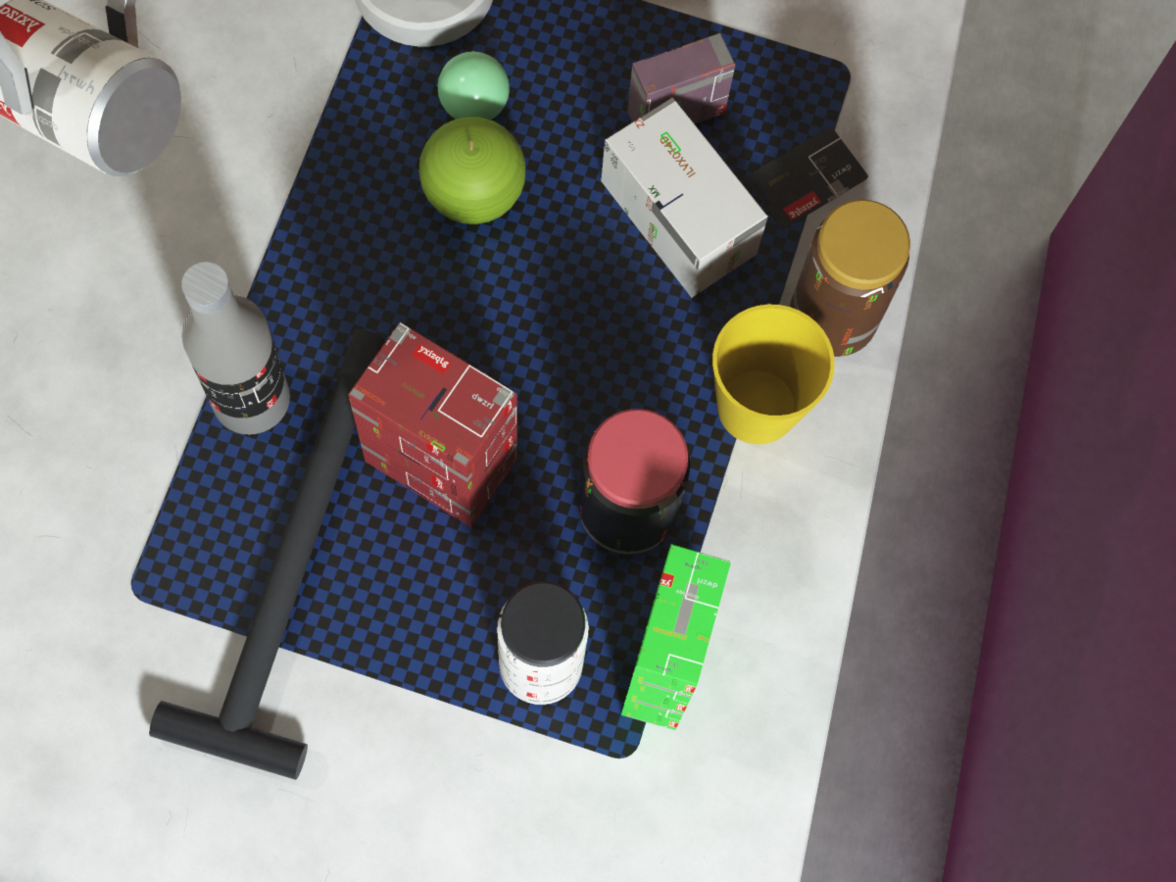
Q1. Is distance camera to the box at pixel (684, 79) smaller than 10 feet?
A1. Yes.

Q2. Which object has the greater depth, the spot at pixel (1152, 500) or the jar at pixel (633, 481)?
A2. spot at pixel (1152, 500)

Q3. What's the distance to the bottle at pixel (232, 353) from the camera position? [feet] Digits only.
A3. 4.4

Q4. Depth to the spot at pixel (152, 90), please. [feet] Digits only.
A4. 3.8

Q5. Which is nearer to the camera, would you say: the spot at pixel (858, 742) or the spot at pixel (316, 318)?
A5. spot at pixel (316, 318)

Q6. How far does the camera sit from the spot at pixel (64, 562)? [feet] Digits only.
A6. 4.8

